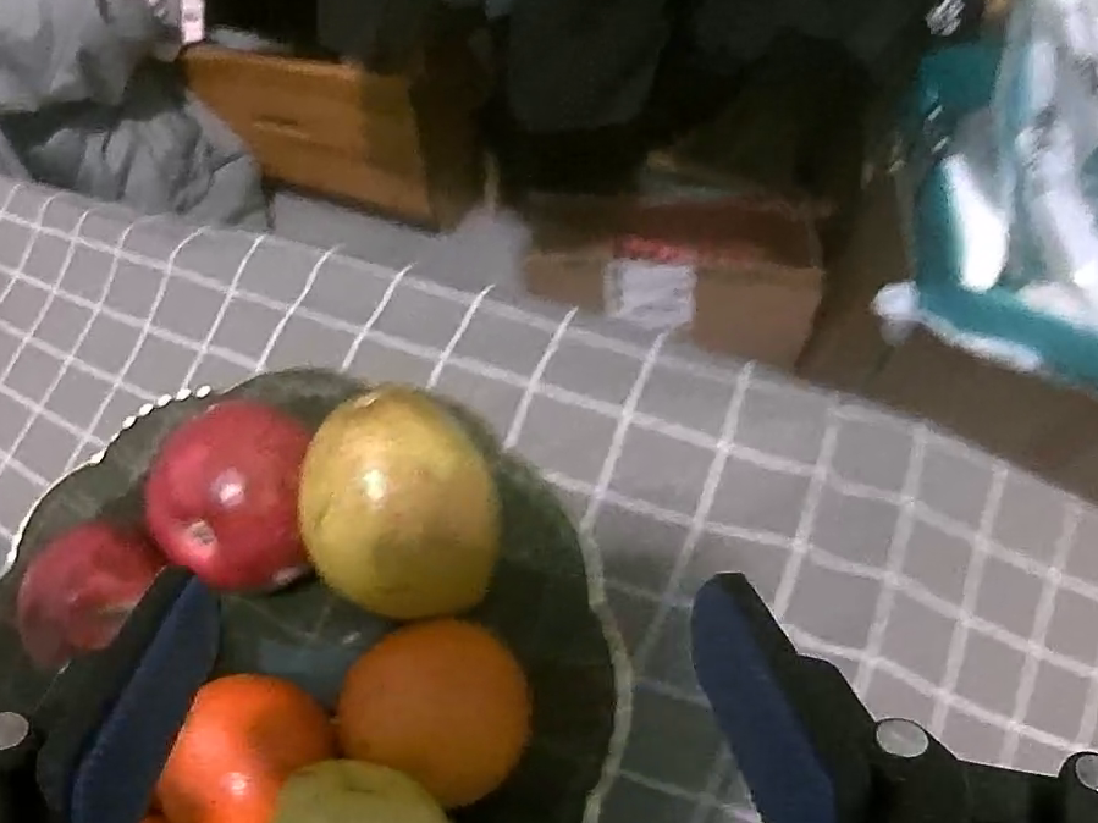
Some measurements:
need width of the big yellow pear @ <396, 487>
Use inches.
2.4 in.
What's the distance from my viewpoint to the big yellow pear @ <396, 487>? Use inches.
8.6 in.
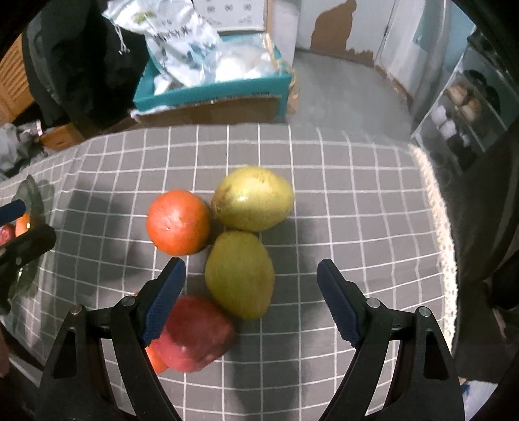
need width of the yellow fruit @ <238, 268>
Use inches.
2.3 in.
What's the distance from my viewpoint to the yellow fruit @ <238, 268>? Use inches.
6.1 in.
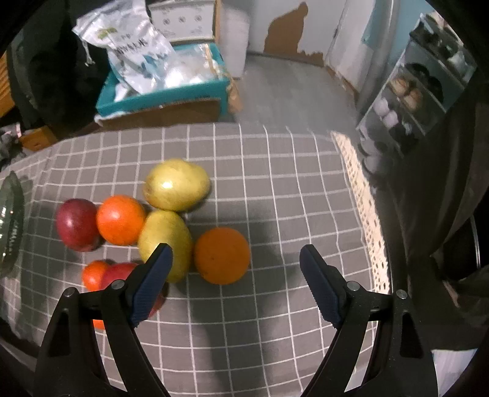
need width of the large round orange @ <221, 251>
Use inches.
2.3 in.
What's the distance from my viewpoint to the large round orange @ <221, 251>? Use inches.
7.1 in.
